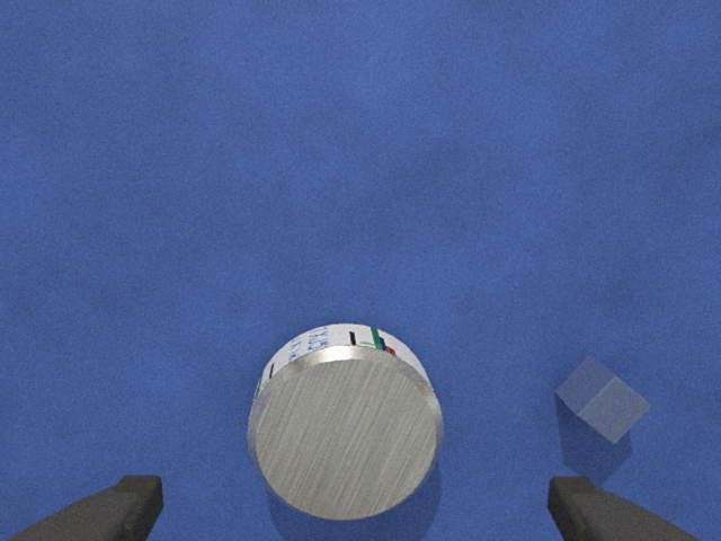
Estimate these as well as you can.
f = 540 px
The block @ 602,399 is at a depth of 24.7 centimeters.
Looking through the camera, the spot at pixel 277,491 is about 23.5 centimeters away.
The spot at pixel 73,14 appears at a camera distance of 21.5 centimeters.
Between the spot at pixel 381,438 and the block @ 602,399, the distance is 10.2 centimeters.
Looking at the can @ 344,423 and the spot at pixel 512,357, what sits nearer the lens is the can @ 344,423.
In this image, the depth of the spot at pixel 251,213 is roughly 23.9 centimeters.
